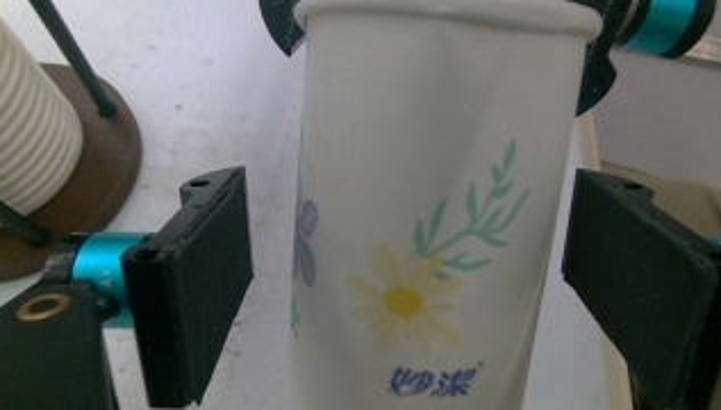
- nearer item, the surface at (380,379) vs the surface at (255,279): the surface at (380,379)
- nearer item, the surface at (5,181) vs the surface at (676,367): the surface at (676,367)
- nearer item, the surface at (110,110) vs the surface at (383,151): the surface at (383,151)
